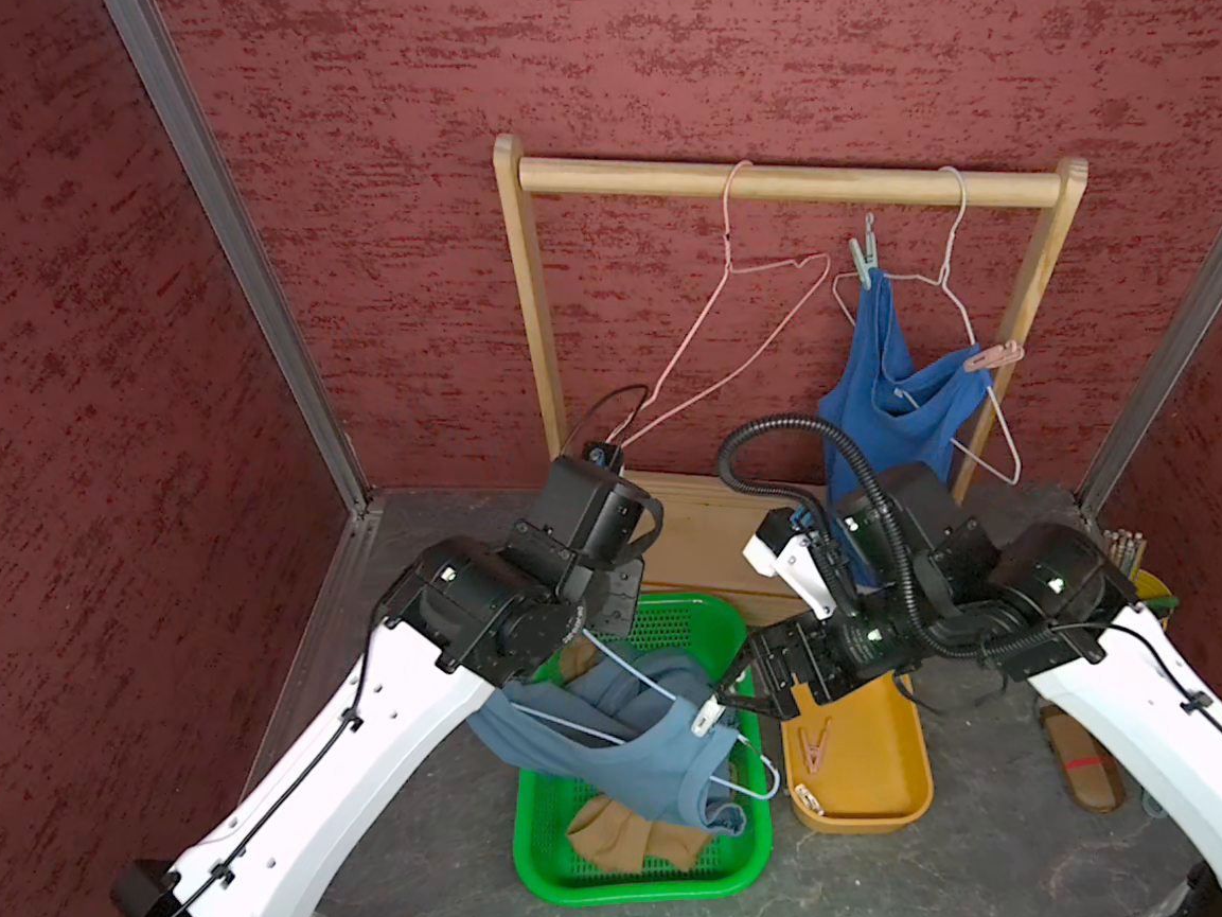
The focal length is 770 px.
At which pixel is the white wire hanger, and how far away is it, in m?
(1014, 479), 0.744 m
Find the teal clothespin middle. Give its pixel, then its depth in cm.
(867, 265), 86.6 cm
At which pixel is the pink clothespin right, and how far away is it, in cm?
(997, 355), 72.7 cm
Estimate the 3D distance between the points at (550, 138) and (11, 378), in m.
0.556
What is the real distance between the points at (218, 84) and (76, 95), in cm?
14.9
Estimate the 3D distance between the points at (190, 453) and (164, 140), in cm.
33.2
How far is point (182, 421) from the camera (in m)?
0.838
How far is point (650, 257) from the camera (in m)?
0.949
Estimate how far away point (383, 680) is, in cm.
42.5
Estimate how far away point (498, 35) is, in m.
0.769
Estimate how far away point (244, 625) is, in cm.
94.8
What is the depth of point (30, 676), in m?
0.649
